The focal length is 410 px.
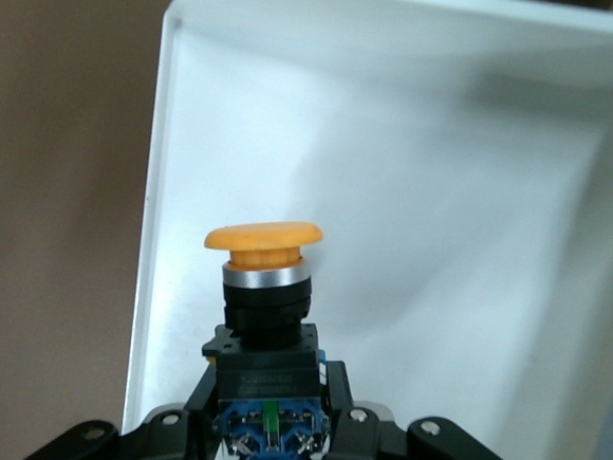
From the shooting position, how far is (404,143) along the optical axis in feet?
0.720

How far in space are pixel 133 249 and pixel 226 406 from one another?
323 millimetres

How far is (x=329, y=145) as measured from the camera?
222 mm

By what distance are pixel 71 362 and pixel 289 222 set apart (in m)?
0.409

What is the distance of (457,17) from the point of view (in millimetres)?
174

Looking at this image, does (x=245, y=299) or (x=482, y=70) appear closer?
(x=245, y=299)

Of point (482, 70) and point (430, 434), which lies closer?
point (430, 434)

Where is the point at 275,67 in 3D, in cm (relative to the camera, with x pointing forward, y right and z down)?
(21.4, -1.6, -8.5)

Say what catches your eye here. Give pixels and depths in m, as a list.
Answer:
- yellow button [264, 255]: 0.133 m

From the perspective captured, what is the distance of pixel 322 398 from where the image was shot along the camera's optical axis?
0.452ft

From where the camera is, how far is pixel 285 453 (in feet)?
0.422

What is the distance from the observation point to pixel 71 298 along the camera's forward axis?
0.426 meters

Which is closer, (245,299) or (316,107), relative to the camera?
(245,299)

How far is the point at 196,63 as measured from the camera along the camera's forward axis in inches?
8.20

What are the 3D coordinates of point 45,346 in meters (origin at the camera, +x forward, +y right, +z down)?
(0.435, -0.282, 0.126)

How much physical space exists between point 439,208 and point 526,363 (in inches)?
3.99

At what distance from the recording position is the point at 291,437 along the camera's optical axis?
0.420 ft

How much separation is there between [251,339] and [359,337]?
0.393 feet
